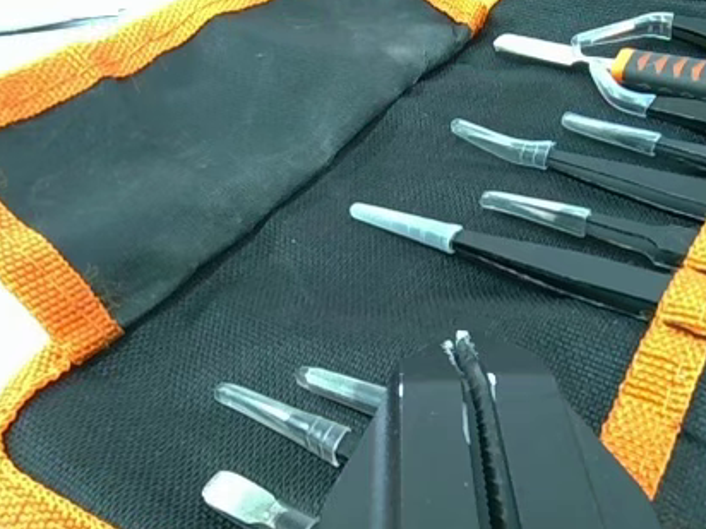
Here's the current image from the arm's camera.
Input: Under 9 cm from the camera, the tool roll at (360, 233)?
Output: No
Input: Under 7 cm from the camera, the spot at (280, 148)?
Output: No
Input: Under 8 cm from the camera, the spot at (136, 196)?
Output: No
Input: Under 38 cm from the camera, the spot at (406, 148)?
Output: Yes
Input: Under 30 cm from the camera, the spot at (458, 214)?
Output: Yes
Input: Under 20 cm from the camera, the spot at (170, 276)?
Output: Yes
